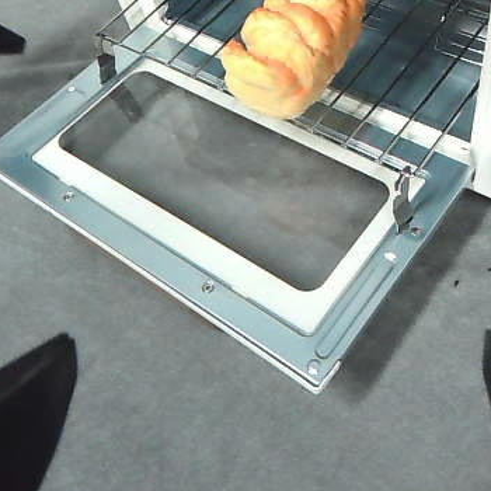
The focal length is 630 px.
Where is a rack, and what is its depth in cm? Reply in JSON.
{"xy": [403, 90], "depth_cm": 44.0}
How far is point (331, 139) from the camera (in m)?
0.429
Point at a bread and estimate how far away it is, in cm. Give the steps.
Pixel: (300, 37)
Edges: (262, 6), (341, 65)
Size in pixels = sqrt((341 - 262)**2 + (65 - 6)**2) = 99 px
Actual size ~ 5.7 cm
Depth = focal length * actual size / size in pixels = 630 * 5.7 / 99 = 36.3 cm
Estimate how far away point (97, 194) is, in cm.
40.8
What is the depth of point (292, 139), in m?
0.446
